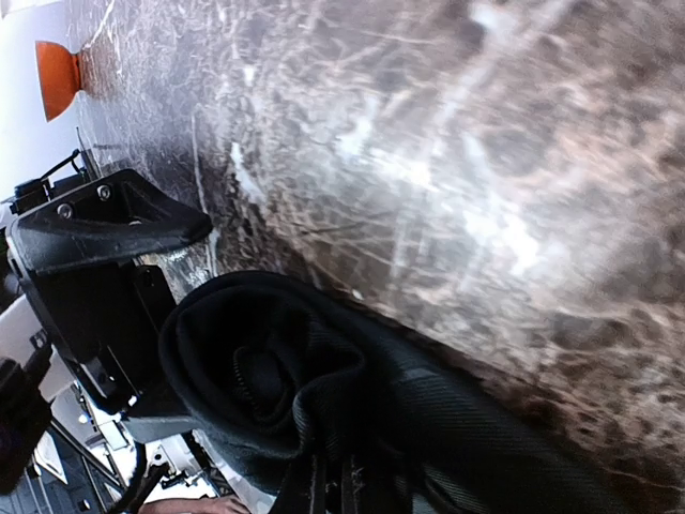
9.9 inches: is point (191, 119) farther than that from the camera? no
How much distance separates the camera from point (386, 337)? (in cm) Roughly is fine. About 7 centimetres from the camera.
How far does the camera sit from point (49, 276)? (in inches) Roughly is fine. Close to 5 inches.
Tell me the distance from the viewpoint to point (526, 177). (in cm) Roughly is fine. Around 4 centimetres.
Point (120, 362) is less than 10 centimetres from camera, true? no
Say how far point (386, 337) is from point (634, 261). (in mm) My estimate is 47 millimetres.
